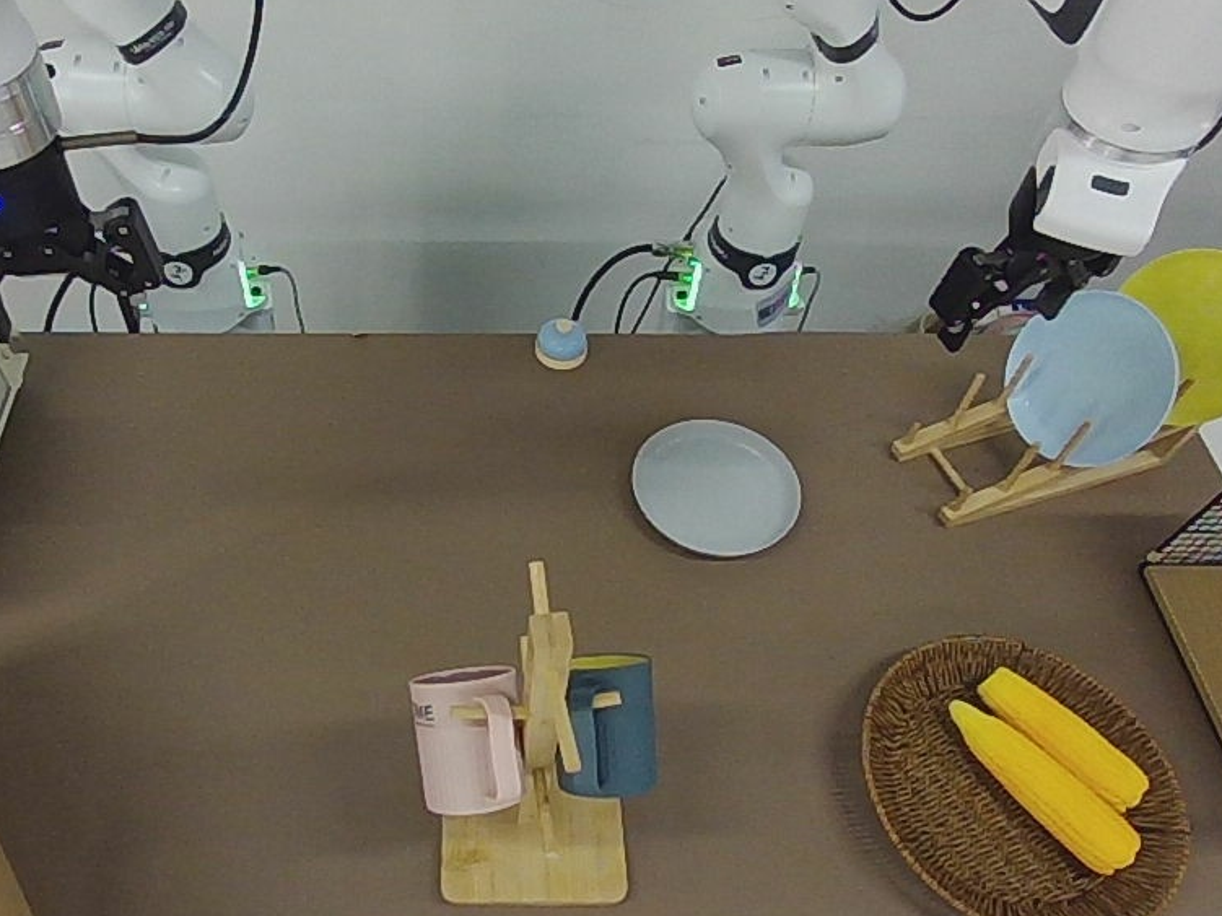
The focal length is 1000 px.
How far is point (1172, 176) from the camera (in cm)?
61.9
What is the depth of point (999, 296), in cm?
75.1
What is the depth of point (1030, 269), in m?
0.736
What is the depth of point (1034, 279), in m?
0.734
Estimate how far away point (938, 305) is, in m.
0.768
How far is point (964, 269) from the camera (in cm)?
73.2
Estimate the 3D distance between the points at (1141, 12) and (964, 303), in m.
0.220
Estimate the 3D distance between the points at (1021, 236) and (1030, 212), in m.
0.020
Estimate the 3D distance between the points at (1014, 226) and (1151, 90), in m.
0.141
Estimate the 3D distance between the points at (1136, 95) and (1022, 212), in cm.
11.8
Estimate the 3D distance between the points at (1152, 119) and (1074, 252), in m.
0.114
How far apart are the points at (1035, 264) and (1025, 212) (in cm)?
5.1
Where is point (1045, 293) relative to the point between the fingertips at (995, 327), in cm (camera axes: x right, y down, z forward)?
3.8, -2.7, -0.6
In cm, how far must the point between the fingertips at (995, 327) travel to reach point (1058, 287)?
5.4
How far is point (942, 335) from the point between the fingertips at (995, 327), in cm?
5.6
